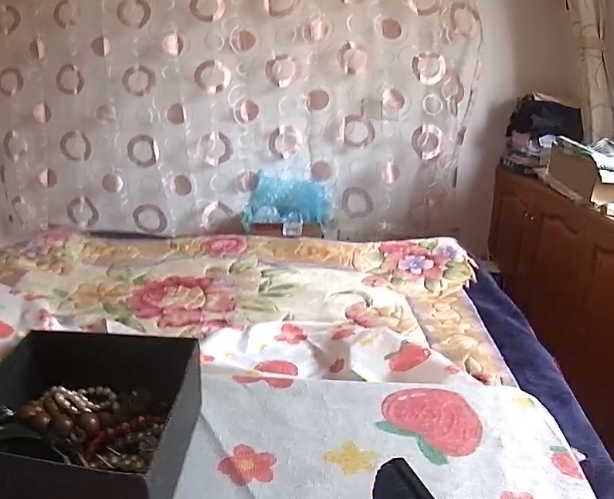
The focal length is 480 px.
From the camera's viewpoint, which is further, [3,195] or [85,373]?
[3,195]

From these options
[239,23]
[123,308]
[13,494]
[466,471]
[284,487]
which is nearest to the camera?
[13,494]

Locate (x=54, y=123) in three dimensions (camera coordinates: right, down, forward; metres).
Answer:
(-1.113, -0.628, 1.926)

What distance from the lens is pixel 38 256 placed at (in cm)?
124.1

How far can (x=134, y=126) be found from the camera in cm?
197.2

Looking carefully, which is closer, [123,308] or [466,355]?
[466,355]

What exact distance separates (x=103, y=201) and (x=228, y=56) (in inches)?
34.57

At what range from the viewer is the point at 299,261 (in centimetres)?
134.1

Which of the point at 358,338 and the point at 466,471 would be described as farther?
the point at 358,338

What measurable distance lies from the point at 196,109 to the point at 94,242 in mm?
861

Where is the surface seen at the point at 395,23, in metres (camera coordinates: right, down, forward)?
(0.432, -0.982, 1.899)

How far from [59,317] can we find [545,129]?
6.418 feet

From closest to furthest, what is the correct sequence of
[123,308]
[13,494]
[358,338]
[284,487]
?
[13,494] < [284,487] < [358,338] < [123,308]

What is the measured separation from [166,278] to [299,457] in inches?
40.24

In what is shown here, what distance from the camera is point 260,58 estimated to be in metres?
1.94

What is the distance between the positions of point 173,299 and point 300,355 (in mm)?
393

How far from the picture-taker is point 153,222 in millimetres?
2120

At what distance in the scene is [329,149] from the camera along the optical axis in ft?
6.87

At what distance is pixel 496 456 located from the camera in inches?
11.25

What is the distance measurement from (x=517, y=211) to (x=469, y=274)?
2.871ft

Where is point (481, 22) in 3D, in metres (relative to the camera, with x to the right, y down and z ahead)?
(0.855, -1.047, 1.918)

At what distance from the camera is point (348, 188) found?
2.13 m

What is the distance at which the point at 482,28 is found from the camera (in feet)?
6.31
